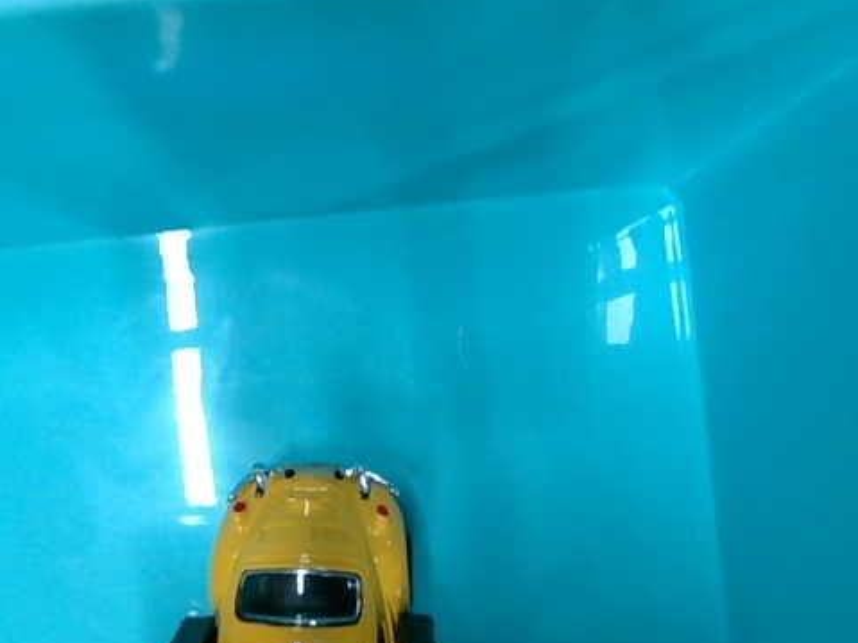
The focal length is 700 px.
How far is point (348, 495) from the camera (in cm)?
15.8
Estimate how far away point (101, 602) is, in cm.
19.2
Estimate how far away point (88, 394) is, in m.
0.19
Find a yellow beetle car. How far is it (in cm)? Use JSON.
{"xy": [308, 563], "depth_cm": 14.2}
